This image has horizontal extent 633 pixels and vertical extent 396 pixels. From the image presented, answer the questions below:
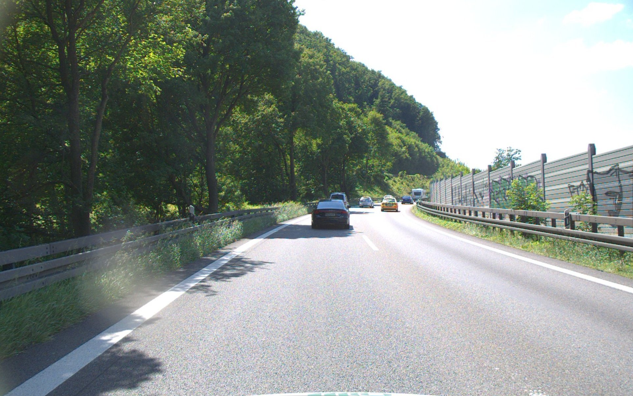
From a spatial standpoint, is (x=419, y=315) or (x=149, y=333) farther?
(x=419, y=315)

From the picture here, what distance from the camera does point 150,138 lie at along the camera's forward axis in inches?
973

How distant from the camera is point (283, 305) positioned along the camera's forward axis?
24.8ft

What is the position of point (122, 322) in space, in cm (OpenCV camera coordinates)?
(-237, 144, 654)

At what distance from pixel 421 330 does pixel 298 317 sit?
5.23ft

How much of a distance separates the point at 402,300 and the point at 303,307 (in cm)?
158

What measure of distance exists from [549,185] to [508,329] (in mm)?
16261

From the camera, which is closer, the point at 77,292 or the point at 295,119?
the point at 77,292

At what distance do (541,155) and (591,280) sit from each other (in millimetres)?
12076

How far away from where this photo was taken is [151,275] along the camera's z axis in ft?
30.8

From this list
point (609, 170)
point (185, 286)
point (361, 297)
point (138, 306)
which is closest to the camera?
point (138, 306)

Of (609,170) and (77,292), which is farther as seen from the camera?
(609,170)

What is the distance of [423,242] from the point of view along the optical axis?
1912 cm

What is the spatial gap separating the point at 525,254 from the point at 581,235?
1659 millimetres

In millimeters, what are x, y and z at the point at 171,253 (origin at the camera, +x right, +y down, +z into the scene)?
(-3040, 1109, 11244)

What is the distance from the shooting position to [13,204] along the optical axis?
16.7m

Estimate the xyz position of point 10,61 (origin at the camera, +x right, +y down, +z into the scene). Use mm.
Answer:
(-9665, -4114, 16925)

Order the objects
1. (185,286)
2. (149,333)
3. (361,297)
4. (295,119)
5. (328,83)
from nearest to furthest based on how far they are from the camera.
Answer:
(149,333), (361,297), (185,286), (295,119), (328,83)

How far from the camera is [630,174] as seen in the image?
606 inches

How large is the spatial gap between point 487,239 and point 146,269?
15.3 m

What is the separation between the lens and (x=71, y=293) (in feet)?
21.7

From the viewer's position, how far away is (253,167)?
182 ft

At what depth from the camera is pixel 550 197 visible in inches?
829
